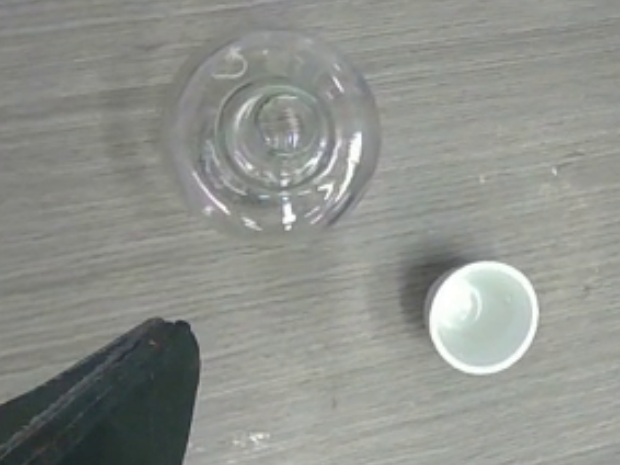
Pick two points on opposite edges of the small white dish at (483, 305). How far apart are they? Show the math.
True span ≈ 4.5 cm
Opposite edges: (481, 262), (481, 373)
Apparent span = 373 − 262 = 111 px
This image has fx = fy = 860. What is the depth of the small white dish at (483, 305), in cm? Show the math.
Depth = focal length × true span / apparent span = 860 × 4.5 / 111 = 34.9 cm
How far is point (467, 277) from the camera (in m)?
0.347
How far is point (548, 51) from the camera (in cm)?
38.4
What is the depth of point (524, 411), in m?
0.391
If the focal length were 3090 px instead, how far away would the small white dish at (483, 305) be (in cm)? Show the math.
Depth = focal length × true span / apparent span = 3090 × 4.5 / 111 = 125.3 cm
